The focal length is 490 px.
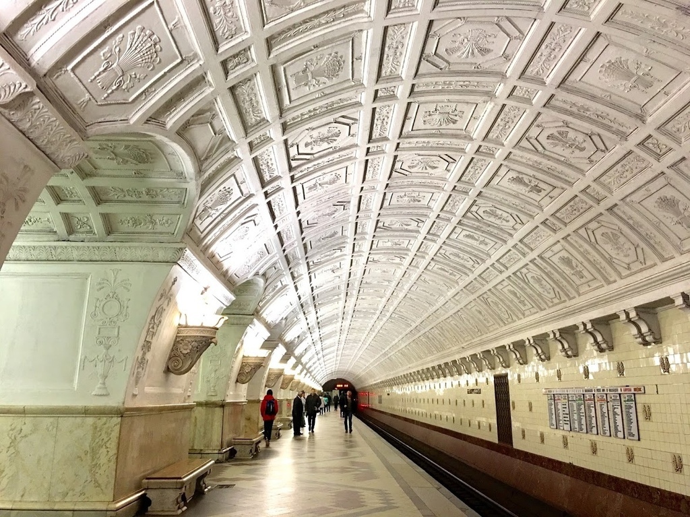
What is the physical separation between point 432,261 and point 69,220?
9797 millimetres

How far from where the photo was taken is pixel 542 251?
1048 cm

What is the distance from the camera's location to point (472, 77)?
631cm

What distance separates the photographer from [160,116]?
16.4 feet

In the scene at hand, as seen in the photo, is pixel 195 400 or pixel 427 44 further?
pixel 195 400

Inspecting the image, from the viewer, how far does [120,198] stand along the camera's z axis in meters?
6.49

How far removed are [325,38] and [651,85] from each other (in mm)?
3943

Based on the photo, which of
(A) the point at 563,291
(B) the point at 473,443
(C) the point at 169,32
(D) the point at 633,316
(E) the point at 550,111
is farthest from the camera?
(B) the point at 473,443

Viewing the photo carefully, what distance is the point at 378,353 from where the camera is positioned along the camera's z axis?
3444 centimetres

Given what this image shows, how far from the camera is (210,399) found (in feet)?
40.7

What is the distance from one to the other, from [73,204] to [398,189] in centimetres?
577

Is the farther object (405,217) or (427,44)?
(405,217)

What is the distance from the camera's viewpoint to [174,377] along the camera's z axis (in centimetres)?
841

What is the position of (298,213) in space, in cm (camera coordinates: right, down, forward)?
(-92, -88, 964)

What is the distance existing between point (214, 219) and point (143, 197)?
4.22 ft

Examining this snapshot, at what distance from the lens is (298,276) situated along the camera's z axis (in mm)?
13828

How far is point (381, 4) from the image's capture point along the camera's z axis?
4949 millimetres

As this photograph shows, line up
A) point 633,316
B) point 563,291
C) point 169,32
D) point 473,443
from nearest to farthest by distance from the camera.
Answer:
point 169,32, point 633,316, point 563,291, point 473,443

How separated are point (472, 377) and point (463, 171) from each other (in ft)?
37.9

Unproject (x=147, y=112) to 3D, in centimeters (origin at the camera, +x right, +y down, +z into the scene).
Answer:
(-189, -140, 471)

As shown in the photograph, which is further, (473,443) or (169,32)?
(473,443)

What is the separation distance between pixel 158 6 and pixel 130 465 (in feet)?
18.3

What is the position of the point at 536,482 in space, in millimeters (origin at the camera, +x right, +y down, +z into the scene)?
(4882, 5706, 12547)
